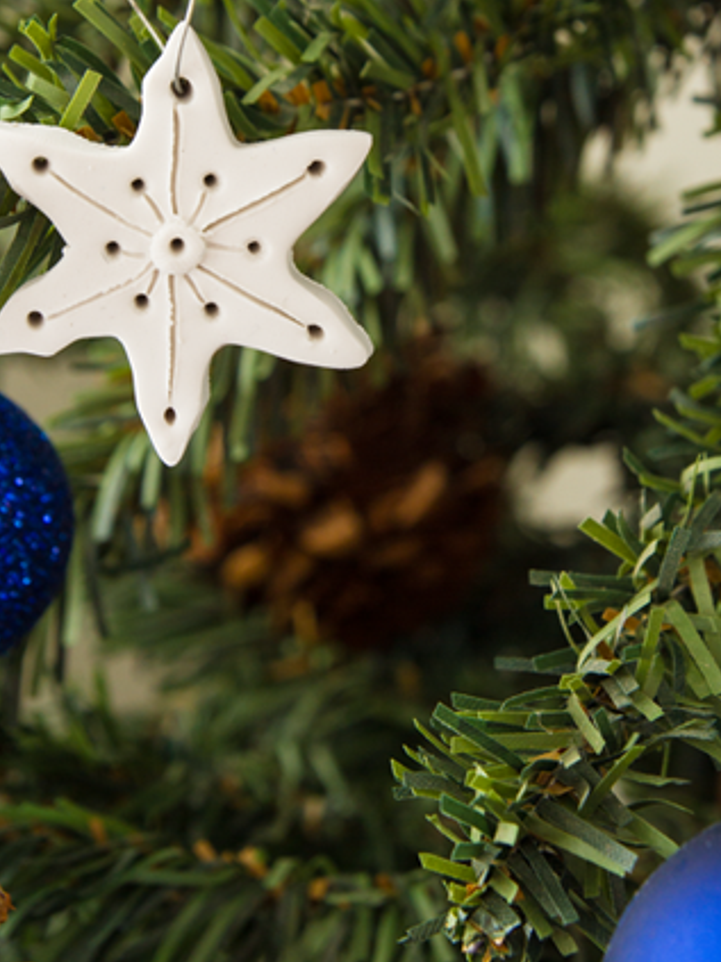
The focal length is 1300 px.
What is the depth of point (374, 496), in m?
0.521
